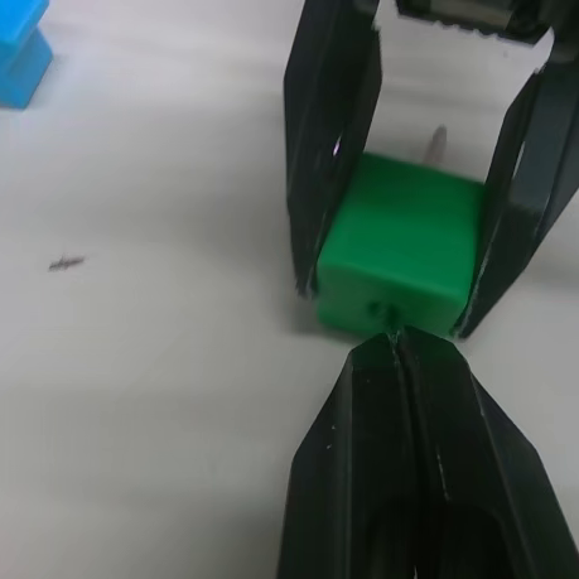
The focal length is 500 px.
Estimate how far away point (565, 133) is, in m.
0.09
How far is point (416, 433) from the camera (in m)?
0.07
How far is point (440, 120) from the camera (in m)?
0.15
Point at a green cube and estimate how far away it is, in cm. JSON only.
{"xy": [397, 252], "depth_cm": 9.2}
